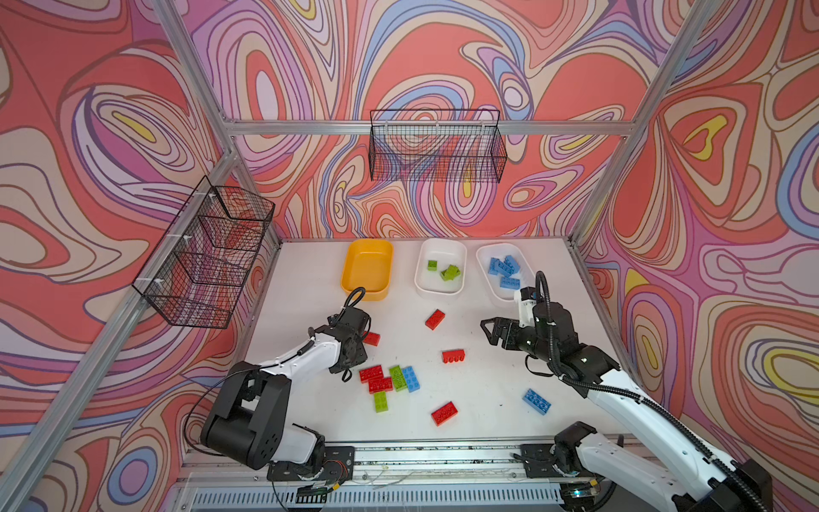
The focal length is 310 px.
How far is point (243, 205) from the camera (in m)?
1.000
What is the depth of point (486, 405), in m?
0.836
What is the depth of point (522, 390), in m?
0.859
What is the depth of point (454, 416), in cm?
82.0
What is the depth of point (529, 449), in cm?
76.5
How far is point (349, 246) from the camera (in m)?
1.142
